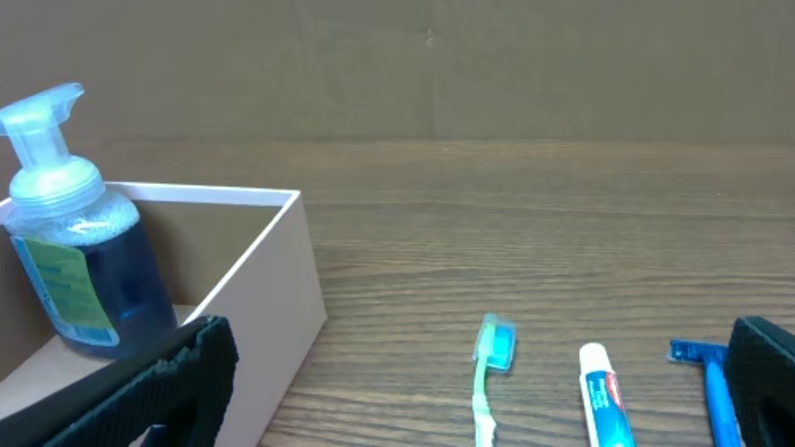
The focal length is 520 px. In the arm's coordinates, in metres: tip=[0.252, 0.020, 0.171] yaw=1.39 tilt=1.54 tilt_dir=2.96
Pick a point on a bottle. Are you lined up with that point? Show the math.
Bottle: at (79, 237)
Going straight down, the gripper lands: below the image
Error right in the image ≈ -0.229 m
Error up in the image ≈ 0.173 m
Image right, in the arm's axes = (cos(yaw), sin(yaw)) = (cos(1.39), sin(1.39)) = (0.180, 0.984)
Image up, in the arm's axes = (-sin(yaw), cos(yaw)) = (-0.984, 0.180)
Move = error right · image right + error up · image up = -0.229 · (0.180, 0.984) + 0.173 · (-0.984, 0.180) = (-0.211, -0.194) m
Goal = tip + move = (0.252, 0.020) + (-0.211, -0.194) = (0.041, -0.174) m
Distance to move = √((-0.211)² + (-0.194)²) = 0.287 m
Lined up (within 0.02 m)? 0.287 ≥ 0.02, so no
